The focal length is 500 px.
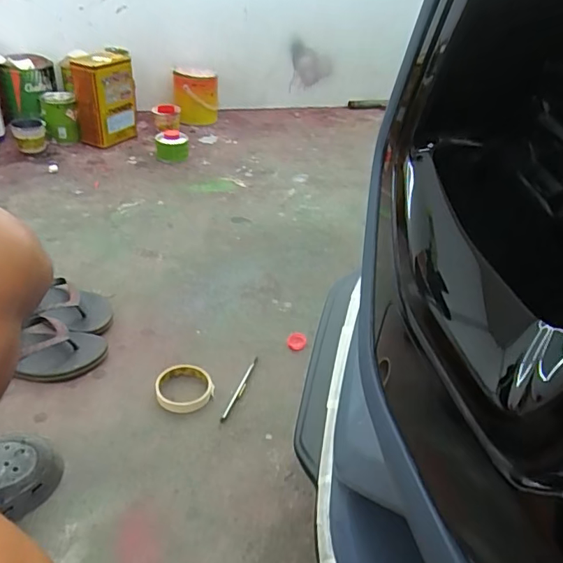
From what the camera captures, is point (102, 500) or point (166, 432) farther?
point (166, 432)

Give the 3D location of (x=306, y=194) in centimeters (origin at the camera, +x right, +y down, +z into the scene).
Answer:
(6.6, -23.1, 132.8)

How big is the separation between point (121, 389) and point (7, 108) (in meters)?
1.198

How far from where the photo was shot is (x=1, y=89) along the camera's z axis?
1.519 meters

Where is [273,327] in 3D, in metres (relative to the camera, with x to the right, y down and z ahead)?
(-0.015, 0.085, 0.911)

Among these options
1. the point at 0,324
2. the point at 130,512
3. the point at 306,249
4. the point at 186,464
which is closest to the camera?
the point at 0,324

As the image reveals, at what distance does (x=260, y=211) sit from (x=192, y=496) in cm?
75.9

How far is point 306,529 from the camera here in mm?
619

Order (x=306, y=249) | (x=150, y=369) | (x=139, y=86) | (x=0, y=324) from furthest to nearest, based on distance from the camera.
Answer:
(x=139, y=86), (x=306, y=249), (x=150, y=369), (x=0, y=324)

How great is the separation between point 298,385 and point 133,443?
0.271 m

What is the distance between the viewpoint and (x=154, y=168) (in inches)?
56.00

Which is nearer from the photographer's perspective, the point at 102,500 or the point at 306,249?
the point at 102,500

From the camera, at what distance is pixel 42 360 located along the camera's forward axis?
2.561 feet

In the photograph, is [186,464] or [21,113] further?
[21,113]

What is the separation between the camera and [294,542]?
60.5cm

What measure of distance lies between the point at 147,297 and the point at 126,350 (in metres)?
0.138

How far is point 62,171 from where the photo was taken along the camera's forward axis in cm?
140.8

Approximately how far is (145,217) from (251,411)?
2.085ft

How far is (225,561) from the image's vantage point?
0.585m

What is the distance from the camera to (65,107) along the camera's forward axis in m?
1.487

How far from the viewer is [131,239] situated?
1119 millimetres

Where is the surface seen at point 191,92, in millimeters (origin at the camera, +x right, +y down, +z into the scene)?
(-296, -622, 1646)

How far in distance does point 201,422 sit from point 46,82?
127.9 centimetres
